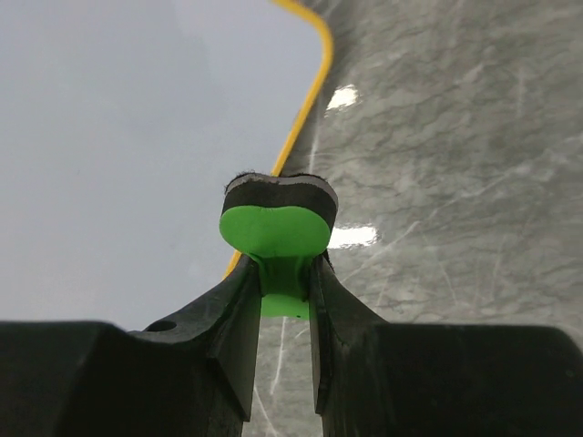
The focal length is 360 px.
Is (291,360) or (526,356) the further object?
(291,360)

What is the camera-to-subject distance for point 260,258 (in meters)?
0.126

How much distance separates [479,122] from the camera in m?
0.223

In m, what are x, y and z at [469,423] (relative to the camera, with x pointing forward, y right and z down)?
(0.029, 0.014, 0.017)

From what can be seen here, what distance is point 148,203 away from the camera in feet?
0.809

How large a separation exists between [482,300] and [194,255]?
21.5cm

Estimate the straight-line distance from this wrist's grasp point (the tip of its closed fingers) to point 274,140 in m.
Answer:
0.113

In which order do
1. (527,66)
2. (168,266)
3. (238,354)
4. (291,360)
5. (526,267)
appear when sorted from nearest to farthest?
(238,354)
(527,66)
(526,267)
(168,266)
(291,360)

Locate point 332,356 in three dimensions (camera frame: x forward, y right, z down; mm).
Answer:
(61, 6, 24)

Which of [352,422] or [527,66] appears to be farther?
[527,66]

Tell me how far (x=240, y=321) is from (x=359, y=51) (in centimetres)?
20.5

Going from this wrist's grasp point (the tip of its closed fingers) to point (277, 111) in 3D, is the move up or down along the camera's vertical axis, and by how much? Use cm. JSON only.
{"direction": "up", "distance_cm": 8.6}

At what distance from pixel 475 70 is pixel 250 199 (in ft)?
0.595

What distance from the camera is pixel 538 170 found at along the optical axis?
0.218 m

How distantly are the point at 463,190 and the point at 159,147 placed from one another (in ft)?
0.655

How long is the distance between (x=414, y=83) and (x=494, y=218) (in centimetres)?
10.3

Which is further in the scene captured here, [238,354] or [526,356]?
[238,354]

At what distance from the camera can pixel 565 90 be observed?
20.3 cm

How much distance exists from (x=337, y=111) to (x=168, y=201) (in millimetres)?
134

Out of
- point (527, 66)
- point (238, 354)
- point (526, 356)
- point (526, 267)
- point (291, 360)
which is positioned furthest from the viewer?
point (291, 360)

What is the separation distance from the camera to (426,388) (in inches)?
1.21

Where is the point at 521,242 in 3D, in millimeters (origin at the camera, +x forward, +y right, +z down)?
(233, 146, 17)

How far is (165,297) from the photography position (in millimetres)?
299

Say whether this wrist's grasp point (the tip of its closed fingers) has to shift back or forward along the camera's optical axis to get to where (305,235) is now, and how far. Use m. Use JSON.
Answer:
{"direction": "back", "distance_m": 0.034}

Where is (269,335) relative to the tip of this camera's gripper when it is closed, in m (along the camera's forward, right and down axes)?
(0.181, -0.022, 0.091)

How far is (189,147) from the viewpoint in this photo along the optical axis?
0.230 metres

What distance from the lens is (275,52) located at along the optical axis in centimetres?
20.9
